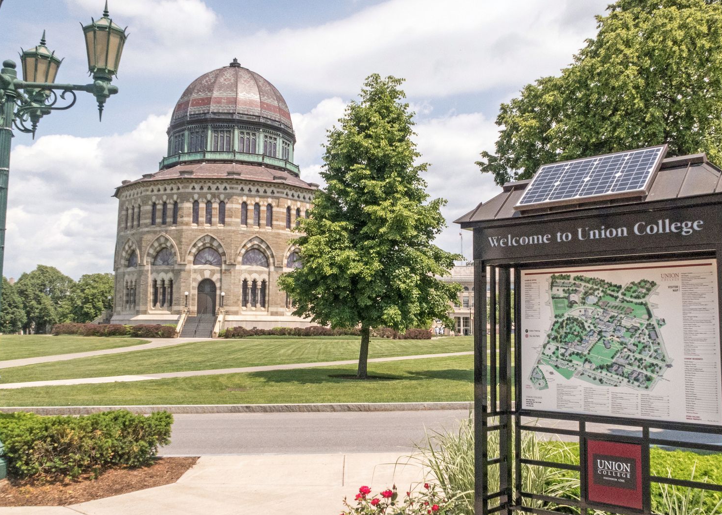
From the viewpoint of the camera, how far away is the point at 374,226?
23088mm

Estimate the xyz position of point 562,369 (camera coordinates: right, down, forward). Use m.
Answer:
(1.65, 0.92, 5.18)

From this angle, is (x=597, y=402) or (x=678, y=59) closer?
(x=597, y=402)

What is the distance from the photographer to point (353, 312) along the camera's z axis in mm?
23336

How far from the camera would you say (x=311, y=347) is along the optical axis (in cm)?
4096

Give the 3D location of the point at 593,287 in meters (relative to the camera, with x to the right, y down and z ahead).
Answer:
(1.89, 0.24, 5.13)

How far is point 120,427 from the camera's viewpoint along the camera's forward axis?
9.26 meters

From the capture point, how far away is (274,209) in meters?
64.7

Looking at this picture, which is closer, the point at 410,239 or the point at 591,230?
the point at 591,230

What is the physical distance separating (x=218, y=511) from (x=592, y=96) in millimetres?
17102

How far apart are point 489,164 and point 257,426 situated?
1575 cm

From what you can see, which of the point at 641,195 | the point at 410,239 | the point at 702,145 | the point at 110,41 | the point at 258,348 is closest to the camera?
the point at 641,195

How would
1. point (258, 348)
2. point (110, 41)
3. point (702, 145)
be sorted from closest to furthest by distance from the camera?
point (110, 41) → point (702, 145) → point (258, 348)

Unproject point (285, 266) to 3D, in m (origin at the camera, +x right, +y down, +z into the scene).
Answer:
(-7.94, 0.97, 64.97)

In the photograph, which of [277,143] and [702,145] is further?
[277,143]

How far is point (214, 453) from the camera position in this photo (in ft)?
37.0

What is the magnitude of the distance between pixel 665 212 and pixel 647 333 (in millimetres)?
939

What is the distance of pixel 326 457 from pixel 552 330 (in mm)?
6368

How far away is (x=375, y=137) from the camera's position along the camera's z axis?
23691 millimetres

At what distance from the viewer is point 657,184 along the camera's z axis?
469 cm

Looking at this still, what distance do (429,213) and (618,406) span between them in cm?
1948

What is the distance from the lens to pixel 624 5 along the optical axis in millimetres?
21704

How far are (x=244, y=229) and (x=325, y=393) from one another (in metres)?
46.2
